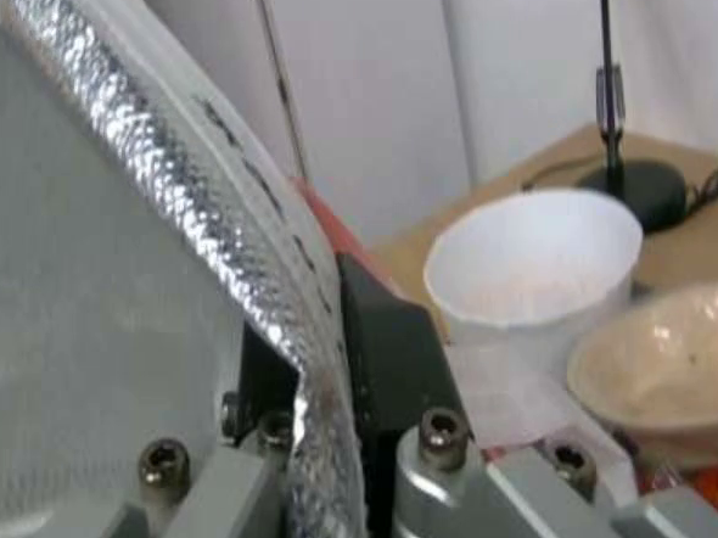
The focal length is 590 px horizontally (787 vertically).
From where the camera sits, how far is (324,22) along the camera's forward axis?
1.228 metres

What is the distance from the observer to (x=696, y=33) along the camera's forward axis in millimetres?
861

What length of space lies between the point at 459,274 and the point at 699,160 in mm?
418

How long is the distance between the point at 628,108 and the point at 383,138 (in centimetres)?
50.5

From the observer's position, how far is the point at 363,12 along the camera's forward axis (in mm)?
1251

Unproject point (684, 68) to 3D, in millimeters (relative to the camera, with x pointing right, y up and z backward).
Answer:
(453, 212, -898)

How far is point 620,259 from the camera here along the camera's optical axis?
26.78 inches

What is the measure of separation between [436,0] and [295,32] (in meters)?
0.317

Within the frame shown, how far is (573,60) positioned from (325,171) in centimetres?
51.9

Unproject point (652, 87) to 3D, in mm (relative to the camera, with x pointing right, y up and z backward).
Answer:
(439, 207, -959)

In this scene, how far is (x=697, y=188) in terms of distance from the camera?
86.6 cm

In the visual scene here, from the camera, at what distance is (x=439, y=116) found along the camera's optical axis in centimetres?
138.5

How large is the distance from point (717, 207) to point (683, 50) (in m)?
0.179

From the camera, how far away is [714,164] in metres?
0.889

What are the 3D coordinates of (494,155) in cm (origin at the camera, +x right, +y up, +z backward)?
(30.4, 19.5, -140.9)

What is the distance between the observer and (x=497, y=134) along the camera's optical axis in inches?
53.64

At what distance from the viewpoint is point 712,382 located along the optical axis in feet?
1.901
